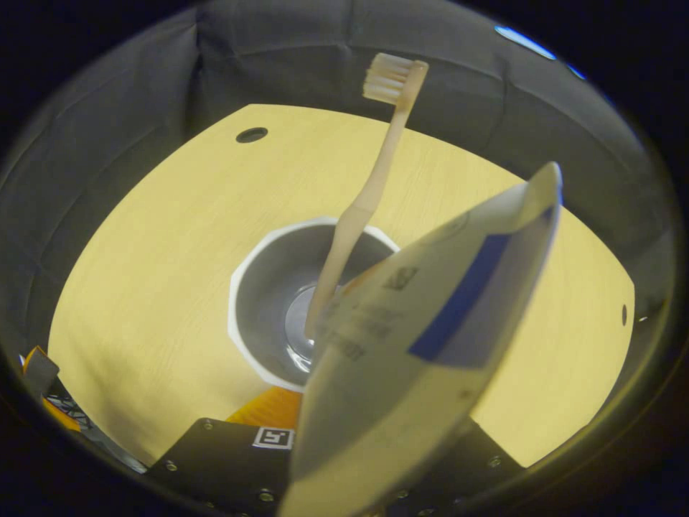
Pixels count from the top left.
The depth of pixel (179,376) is 14.6cm.
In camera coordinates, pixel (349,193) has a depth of 25.7cm.
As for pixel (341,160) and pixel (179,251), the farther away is pixel (341,160).
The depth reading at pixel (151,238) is 21.3cm.
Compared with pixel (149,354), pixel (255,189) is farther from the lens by 10.4cm.
